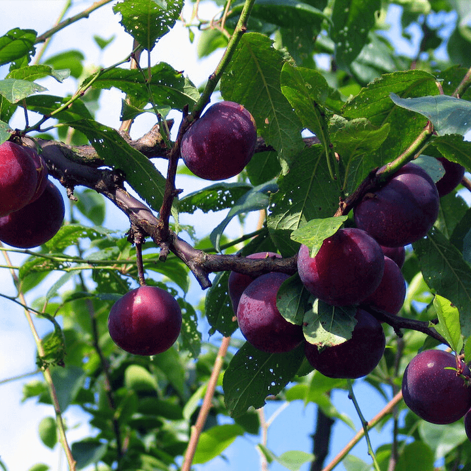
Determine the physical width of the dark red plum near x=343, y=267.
approximately 40 millimeters

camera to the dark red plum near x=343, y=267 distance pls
approximately 443 millimeters

